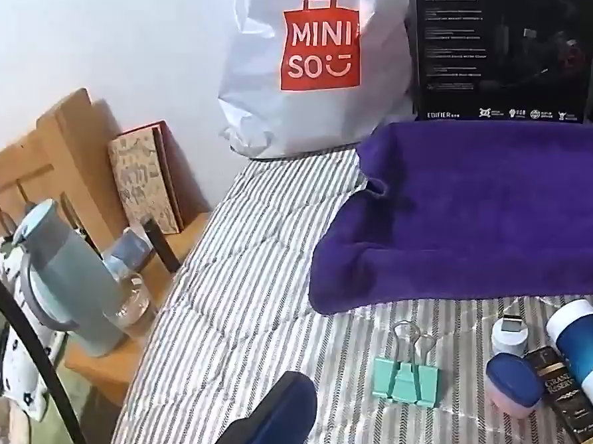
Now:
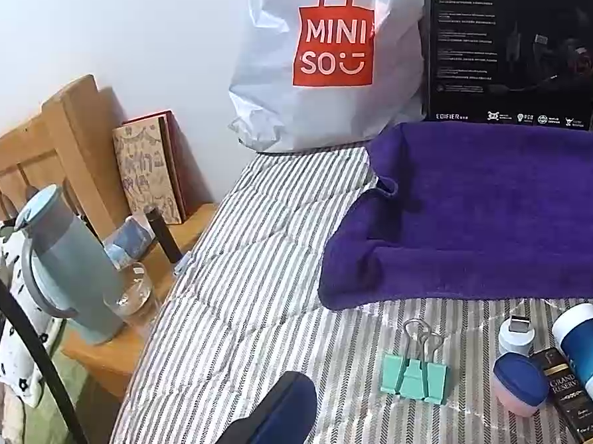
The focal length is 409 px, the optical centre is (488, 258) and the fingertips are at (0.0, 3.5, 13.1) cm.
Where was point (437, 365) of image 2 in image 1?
[430, 367]
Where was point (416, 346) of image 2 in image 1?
[408, 348]
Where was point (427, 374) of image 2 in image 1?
[419, 377]
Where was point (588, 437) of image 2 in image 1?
[586, 437]
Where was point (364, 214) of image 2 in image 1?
[353, 217]
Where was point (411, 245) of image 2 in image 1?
[402, 247]
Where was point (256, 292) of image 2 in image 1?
[249, 299]
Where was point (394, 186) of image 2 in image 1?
[384, 187]
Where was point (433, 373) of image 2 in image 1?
[425, 376]
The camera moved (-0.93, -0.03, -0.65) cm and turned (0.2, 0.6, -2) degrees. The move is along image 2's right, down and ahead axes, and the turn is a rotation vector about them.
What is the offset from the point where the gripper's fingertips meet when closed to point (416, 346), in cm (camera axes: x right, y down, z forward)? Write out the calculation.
Match in image 1: (408, 348)
Lens distortion: small
Without the rotation = (408, 348) rotated by (-0.2, -0.6, 2) degrees = (400, 347)
Disparity in x = 400 − 416 = -16 px
Pixels from centre = 400 − 488 = -88 px
Depth = (focal length × move right − pixels from centre × move ahead) / disparity = (409 × (-0.93) − (-88) × (-0.65)) / (-16) = (-380.37 − 57.2) / (-16) = -437.57 / (-16) = 27.3 cm
Right of the camera ≈ -4.9 cm
Down from the camera ≈ 6.0 cm
Offset = (right, down, depth) − fingertips = (-4.9, 6.0, 27.3) − (0.0, 3.5, 13.1) = (-4.9, 2.5, 14.2) cm
If I closed now, would that point be between the fingertips? no
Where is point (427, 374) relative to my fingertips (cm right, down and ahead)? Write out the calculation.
Match in image 1: (419, 377)
Lens distortion: small
Without the rotation = (419, 377) rotated by (-0.2, -0.6, 2) degrees = (410, 376)
Disparity in x = 410 − 427 = -17 px
Pixels from centre = 410 − 488 = -78 px
Depth = (focal length × move right − pixels from centre × move ahead) / disparity = (409 × (-0.93) − (-78) × (-0.65)) / (-17) = (-380.37 − 50.7) / (-17) = -431.07 / (-17) = 25.4 cm
Right of the camera ≈ -3.9 cm
Down from the camera ≈ 7.5 cm
Offset = (right, down, depth) − fingertips = (-3.9, 7.5, 25.4) − (0.0, 3.5, 13.1) = (-3.9, 4.0, 12.3) cm
If I closed now, would that point be between the fingertips? no
